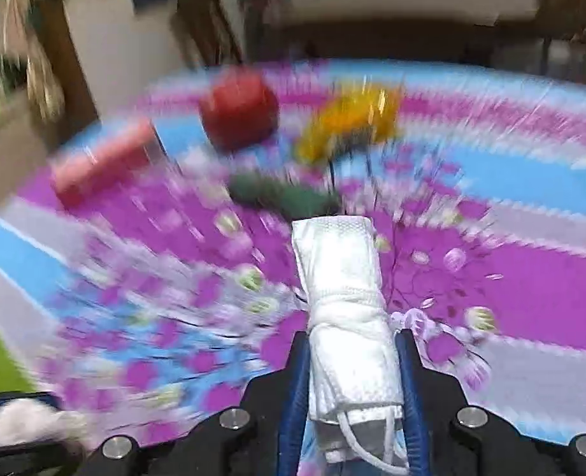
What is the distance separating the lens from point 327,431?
4.01 inches

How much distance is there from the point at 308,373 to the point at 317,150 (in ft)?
0.810

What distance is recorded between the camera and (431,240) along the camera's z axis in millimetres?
229

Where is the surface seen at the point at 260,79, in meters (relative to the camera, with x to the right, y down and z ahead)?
(-0.035, -0.153, 0.357)

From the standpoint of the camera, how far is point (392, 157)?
31.1cm

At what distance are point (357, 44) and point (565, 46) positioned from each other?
48.90 inches

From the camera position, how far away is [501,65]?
153.7 cm

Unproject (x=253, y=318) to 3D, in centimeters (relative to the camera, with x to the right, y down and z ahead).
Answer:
(-2.2, 4.4, 21.2)

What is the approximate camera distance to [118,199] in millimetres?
353

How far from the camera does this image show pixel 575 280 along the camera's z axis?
0.587 feet

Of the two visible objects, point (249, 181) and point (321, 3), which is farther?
point (321, 3)

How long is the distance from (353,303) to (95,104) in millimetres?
1532

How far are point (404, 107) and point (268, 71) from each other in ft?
0.902

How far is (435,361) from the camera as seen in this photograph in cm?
16.7

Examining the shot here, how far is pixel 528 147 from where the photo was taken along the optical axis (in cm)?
28.8

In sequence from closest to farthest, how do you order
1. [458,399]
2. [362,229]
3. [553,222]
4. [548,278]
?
[458,399] < [362,229] < [548,278] < [553,222]

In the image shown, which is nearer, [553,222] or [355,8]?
[553,222]

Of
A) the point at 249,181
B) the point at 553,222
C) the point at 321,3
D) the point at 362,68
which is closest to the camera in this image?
the point at 553,222

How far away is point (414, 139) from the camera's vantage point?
328 mm

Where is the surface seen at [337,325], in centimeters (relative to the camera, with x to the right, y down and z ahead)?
(1.3, 2.6, 11.5)

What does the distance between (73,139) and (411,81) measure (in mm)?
1500

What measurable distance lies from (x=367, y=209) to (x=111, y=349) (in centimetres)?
19.1

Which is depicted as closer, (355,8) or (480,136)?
(480,136)
